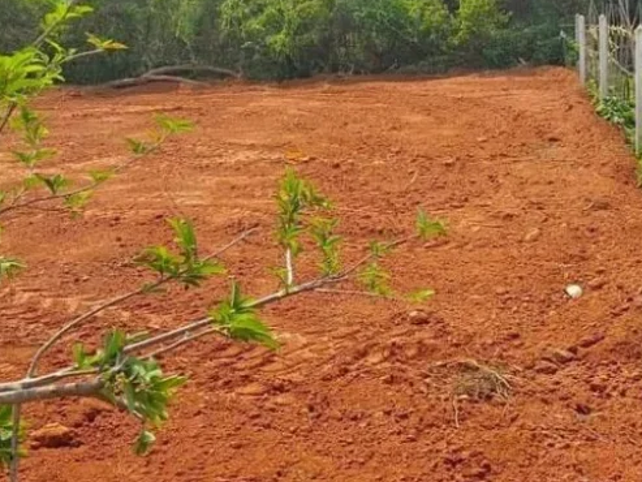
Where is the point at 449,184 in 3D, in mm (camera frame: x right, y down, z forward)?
(1084, -476, 7305)

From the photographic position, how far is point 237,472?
304 cm

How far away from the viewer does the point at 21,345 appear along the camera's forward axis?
14.7 feet

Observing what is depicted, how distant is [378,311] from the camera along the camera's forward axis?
4.55 m

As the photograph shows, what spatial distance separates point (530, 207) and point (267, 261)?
201cm

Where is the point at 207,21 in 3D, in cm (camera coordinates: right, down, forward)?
(-229, -449, 1809)

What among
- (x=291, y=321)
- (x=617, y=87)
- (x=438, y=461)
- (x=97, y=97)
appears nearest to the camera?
(x=438, y=461)

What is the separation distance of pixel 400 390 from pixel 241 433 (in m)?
0.69

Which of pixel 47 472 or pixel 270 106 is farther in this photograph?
pixel 270 106

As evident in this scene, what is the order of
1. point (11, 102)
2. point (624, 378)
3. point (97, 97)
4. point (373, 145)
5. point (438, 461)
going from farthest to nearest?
1. point (97, 97)
2. point (373, 145)
3. point (624, 378)
4. point (438, 461)
5. point (11, 102)

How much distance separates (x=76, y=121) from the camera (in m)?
13.2

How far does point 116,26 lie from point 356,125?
10002 millimetres

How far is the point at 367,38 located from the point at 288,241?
16.4 metres

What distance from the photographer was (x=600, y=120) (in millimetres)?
9889

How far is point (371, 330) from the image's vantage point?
14.1 ft

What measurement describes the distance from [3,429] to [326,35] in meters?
16.6

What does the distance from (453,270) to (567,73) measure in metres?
11.8

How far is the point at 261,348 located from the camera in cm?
415

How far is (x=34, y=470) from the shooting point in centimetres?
311

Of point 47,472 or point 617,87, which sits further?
point 617,87

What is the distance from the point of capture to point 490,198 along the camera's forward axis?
666 cm

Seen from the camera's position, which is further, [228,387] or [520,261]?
[520,261]

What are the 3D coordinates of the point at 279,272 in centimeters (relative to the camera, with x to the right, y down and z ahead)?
(-8, 6, 181)
